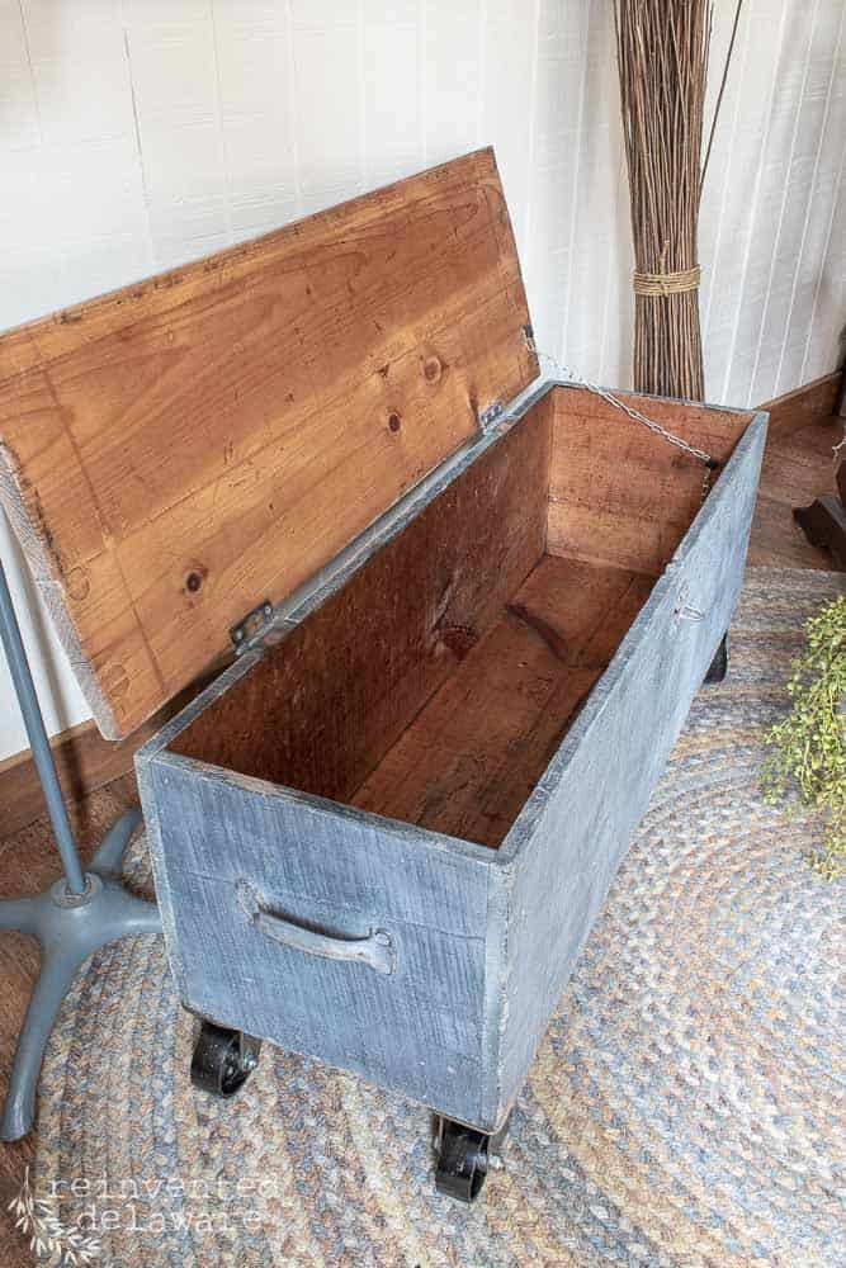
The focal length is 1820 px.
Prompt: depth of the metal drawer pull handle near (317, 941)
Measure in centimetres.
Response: 165.5 centimetres.

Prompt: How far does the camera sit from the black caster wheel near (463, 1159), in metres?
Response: 1.797 metres.

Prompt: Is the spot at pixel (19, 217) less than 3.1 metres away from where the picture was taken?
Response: Yep.

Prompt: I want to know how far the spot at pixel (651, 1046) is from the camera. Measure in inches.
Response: 78.7 inches.

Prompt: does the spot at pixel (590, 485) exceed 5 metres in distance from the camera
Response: Nope.

